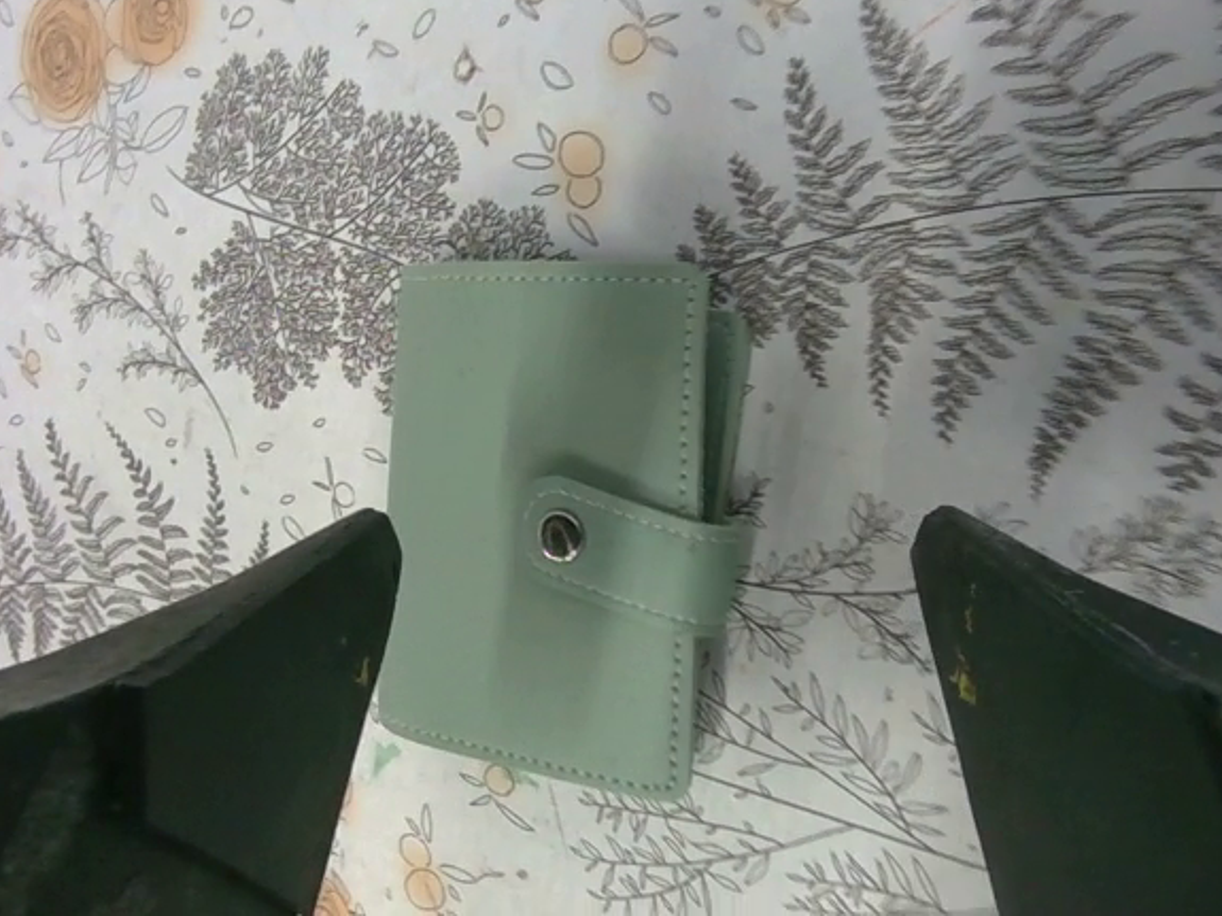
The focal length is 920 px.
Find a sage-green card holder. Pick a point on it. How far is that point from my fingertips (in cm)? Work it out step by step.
Where the fingertips would meet: pixel (654, 529), depth ≈ 14.9 cm
Sage-green card holder: pixel (566, 362), depth ≈ 17.8 cm
Forward = object depth - fingertip depth = 17.8 - 14.9 = 2.9 cm
Right of the fingertips ≈ -1.7 cm
Down from the fingertips ≈ -2.9 cm
Total distance = √(forward² + right² + down²) = √(2.9² + (-1.7)² + (-2.9)²) = 4.4 cm
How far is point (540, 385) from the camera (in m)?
0.180
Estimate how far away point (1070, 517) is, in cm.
16.0
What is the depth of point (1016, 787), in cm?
10.9
